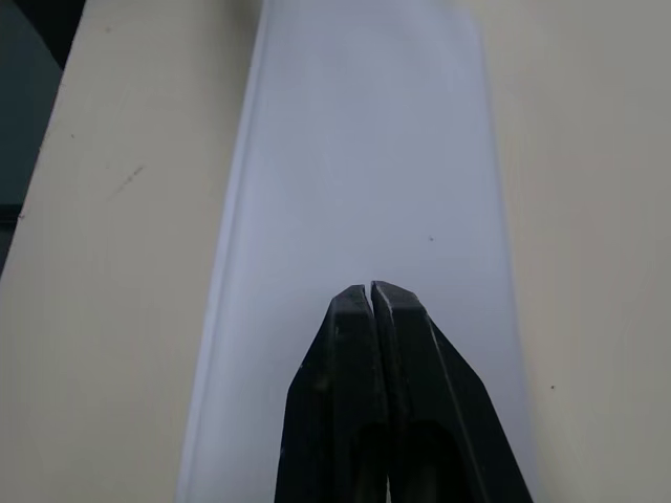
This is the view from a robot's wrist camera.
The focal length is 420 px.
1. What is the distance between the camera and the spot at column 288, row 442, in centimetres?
around 5.9cm
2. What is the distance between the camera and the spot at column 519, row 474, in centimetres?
around 5.5cm
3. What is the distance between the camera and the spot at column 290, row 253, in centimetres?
around 11.3cm
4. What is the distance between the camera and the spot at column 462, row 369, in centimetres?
around 6.7cm
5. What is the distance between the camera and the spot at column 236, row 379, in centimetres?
around 10.5cm
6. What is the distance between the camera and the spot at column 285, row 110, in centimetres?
around 14.0cm
